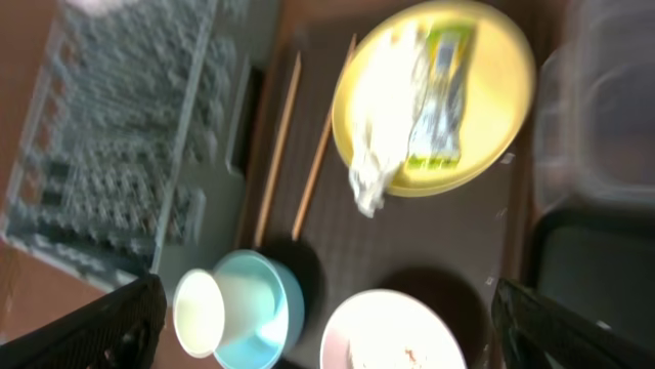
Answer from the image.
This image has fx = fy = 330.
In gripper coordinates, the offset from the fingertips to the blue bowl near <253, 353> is 0.08 m to the left, 0.24 m down and 0.18 m forward.
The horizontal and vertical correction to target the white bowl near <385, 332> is 0.05 m to the right and 0.17 m down.
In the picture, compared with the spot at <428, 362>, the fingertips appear higher.
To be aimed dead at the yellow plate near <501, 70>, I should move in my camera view up.
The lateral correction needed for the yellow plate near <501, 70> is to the right.
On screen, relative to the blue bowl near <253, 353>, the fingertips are higher.
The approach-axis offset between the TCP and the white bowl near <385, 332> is 0.14 m.
